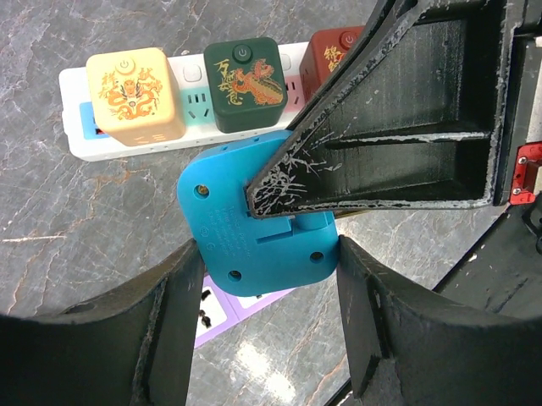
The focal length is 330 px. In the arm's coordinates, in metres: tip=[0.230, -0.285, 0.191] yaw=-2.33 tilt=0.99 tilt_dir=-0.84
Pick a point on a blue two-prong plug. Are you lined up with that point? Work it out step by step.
Blue two-prong plug: pixel (252, 257)
Where the gripper would land if lowered straight down: (272, 245)
Error right in the picture ≈ -0.009 m
Error up in the picture ≈ -0.004 m
Picture right, in the arm's axes = (cos(yaw), sin(yaw)) = (cos(-2.33), sin(-2.33)) = (-0.688, -0.725)
Picture up, in the arm's axes = (-sin(yaw), cos(yaw)) = (0.725, -0.688)
Move = error right × picture right + error up × picture up = -0.009 × (-0.688, -0.725) + (-0.004) × (0.725, -0.688) = (0.003, 0.009) m
Goal = tip + move = (0.230, -0.285) + (0.003, 0.009) = (0.233, -0.276) m
Distance to move = √(0.003² + 0.009²) = 0.009 m
Lined up (within 0.02 m)? 0.009 < 0.02, so yes
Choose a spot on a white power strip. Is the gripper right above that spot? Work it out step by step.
White power strip: pixel (187, 67)
Where the gripper would land if lowered straight down: (272, 245)
Error right in the picture ≈ -0.062 m
Error up in the picture ≈ 0.159 m
Picture right, in the arm's axes = (cos(yaw), sin(yaw)) = (cos(-2.33), sin(-2.33)) = (-0.688, -0.725)
Picture up, in the arm's axes = (-sin(yaw), cos(yaw)) = (0.725, -0.688)
Move = error right × picture right + error up × picture up = -0.062 × (-0.688, -0.725) + 0.159 × (0.725, -0.688) = (0.158, -0.064) m
Goal = tip + move = (0.230, -0.285) + (0.158, -0.064) = (0.388, -0.349) m
Distance to move = √(0.158² + (-0.064)²) = 0.170 m
Lined up (within 0.02 m)? 0.170 ≥ 0.02, so no
